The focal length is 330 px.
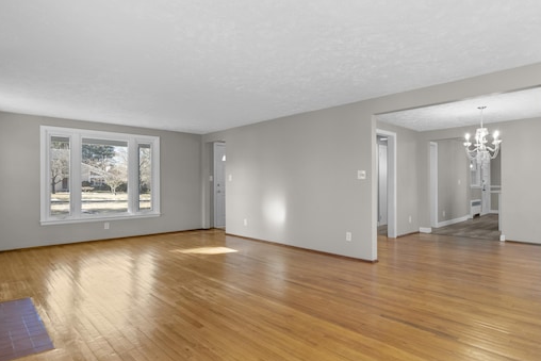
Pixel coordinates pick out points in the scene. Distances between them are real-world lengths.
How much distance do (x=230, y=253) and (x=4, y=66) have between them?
12.4ft

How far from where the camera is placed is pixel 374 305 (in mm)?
3138

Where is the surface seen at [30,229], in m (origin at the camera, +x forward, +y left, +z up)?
(5.93, 4.30, -0.88)

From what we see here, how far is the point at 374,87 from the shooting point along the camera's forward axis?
422 cm

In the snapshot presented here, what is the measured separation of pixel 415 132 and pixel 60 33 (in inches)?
282

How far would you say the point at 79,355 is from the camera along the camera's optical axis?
7.42ft

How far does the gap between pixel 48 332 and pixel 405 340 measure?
2.78 meters

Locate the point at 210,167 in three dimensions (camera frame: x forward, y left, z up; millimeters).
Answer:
(8466, 1546, 325)

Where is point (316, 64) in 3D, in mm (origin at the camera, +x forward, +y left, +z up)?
(3408, -484, 1207)

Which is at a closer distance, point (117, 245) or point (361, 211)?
point (361, 211)

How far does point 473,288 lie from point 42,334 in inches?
164

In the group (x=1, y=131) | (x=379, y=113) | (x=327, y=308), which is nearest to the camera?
(x=327, y=308)

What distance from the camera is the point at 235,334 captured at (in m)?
2.54

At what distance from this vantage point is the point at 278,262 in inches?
192

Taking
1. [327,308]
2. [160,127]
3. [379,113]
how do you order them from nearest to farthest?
[327,308] < [379,113] < [160,127]

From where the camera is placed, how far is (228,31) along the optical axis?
2.63m

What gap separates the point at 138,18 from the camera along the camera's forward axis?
245cm

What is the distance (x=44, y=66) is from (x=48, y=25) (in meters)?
1.13

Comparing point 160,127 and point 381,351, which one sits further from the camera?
point 160,127

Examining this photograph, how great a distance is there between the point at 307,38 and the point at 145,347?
8.93ft

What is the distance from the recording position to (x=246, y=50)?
3.03 meters

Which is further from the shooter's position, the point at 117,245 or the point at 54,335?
the point at 117,245

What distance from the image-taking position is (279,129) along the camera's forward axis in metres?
6.22
